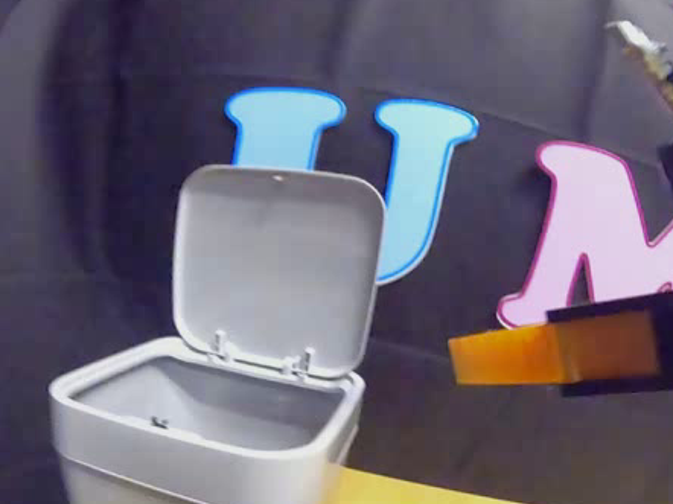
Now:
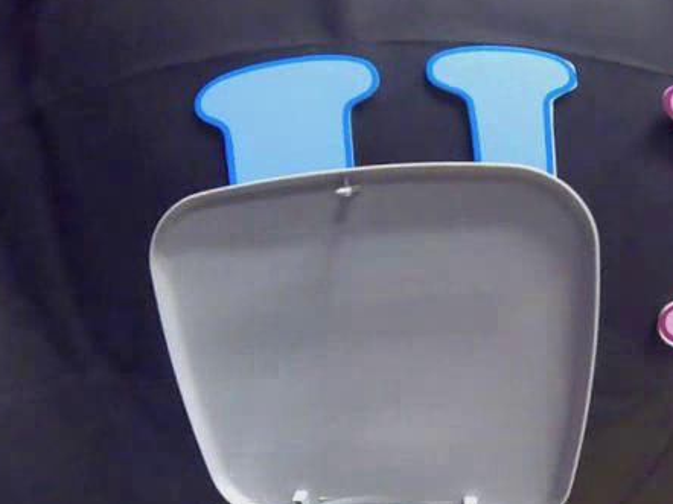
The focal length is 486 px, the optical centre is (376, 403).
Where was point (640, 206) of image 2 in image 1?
[500, 222]
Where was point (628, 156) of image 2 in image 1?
[500, 187]
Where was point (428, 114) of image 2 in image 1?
[369, 141]
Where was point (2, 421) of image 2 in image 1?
[19, 292]
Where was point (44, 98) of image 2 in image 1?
[126, 71]
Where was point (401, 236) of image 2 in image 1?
[295, 204]
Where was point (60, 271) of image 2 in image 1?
[98, 196]
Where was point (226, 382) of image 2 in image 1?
[196, 262]
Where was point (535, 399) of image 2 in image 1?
[343, 294]
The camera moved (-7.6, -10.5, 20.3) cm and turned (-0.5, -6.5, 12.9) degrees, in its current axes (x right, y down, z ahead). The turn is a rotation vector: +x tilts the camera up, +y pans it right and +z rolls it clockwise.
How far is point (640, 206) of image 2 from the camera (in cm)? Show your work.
Match in image 1: (500, 222)
Lens distortion: too large to triangulate
Depth ≈ 35.8 cm
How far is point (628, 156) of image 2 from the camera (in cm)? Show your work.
Match in image 1: (500, 187)
Lens distortion: too large to triangulate
Depth ≈ 33.6 cm
